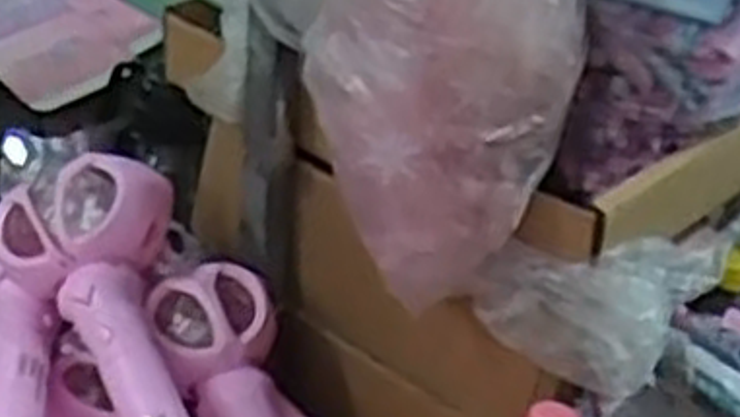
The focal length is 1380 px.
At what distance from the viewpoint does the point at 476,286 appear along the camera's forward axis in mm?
805

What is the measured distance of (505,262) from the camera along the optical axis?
2.612ft

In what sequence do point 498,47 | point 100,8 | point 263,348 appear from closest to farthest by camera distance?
point 498,47 < point 263,348 < point 100,8

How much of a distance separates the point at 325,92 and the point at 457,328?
0.18 m

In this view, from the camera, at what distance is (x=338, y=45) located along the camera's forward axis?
71.9 centimetres

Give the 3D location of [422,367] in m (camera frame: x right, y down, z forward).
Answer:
(0.033, 0.101, 0.884)

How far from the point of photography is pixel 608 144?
83.6 centimetres

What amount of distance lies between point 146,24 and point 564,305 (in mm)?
556

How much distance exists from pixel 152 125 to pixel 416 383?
1.066 ft

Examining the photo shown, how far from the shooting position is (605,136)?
32.82 inches

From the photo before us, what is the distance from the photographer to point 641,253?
2.606 ft

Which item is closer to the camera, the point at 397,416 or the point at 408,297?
the point at 408,297

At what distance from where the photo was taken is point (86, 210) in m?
0.86

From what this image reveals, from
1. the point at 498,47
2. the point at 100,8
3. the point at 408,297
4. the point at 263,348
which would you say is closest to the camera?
the point at 498,47

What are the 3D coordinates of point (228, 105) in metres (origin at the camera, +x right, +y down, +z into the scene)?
(-0.091, -0.066, 0.883)

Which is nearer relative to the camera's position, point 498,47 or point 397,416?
point 498,47

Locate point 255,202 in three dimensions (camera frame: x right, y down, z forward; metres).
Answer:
(-0.076, -0.004, 0.914)

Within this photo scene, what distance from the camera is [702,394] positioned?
2.780 feet

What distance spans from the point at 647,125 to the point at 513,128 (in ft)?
0.39

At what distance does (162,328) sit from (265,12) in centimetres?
20.8

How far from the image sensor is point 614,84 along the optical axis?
815mm

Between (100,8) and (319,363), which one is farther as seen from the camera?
(100,8)

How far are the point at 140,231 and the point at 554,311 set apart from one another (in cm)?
25.7
